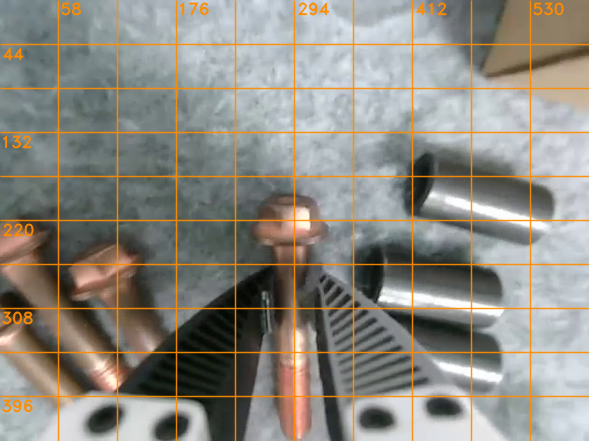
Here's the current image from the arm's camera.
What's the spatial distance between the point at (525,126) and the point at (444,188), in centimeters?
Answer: ~3.6 cm
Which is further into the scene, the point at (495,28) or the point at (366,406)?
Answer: The point at (495,28)
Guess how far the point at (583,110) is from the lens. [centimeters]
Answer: ~12.0 cm
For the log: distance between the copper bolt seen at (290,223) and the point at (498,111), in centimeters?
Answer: ~6.8 cm
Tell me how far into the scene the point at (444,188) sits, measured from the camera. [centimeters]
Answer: ~10.6 cm
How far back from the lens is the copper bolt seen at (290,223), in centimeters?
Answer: ~10.2 cm
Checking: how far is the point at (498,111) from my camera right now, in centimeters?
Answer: ~11.8 cm
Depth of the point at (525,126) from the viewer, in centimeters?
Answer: ~11.9 cm
